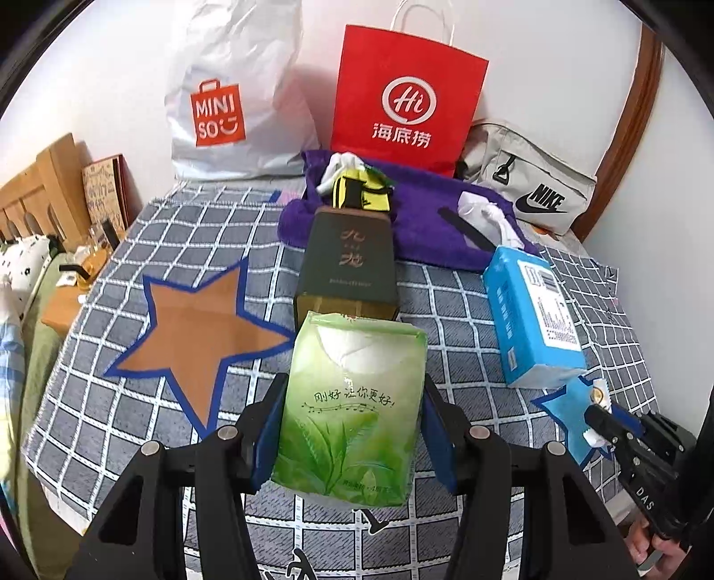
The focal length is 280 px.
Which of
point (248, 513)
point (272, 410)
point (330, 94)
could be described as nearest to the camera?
point (272, 410)

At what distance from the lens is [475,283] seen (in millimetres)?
323

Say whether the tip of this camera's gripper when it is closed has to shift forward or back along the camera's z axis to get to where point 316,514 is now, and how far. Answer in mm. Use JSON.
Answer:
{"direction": "forward", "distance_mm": 25}

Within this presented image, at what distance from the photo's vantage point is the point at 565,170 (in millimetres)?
386

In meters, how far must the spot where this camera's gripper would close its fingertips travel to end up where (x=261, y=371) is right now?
0.115

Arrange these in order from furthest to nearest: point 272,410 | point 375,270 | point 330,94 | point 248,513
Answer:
point 330,94 → point 375,270 → point 248,513 → point 272,410

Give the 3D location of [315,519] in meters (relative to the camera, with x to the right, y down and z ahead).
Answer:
(-0.026, 0.150, 0.153)

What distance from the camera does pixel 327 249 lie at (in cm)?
22.6

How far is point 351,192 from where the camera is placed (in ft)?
1.087

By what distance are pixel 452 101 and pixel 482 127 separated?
0.103 meters

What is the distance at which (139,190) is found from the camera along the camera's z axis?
52.5cm

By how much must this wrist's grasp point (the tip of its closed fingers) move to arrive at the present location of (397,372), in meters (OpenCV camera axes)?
(0.017, -0.011, -0.030)

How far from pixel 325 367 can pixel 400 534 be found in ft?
0.529

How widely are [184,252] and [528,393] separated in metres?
0.425

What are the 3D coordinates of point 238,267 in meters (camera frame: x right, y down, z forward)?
(-0.125, -0.047, 0.281)

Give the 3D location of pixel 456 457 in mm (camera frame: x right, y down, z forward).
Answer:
(30, 43, 68)

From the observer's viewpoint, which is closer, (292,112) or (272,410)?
(272,410)

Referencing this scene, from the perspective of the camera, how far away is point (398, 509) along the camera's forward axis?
6.50 inches

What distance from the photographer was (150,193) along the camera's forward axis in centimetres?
53.9

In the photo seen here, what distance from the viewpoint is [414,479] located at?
18.1cm

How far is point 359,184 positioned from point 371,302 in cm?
21.3

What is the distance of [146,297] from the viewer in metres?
0.233

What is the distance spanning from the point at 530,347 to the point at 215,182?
48.2cm

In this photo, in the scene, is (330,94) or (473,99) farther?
(330,94)

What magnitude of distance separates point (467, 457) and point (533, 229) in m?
0.565

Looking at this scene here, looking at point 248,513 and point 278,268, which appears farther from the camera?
point 278,268

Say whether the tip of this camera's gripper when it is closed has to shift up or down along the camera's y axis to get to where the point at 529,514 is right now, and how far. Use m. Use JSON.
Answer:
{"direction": "down", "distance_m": 0.025}
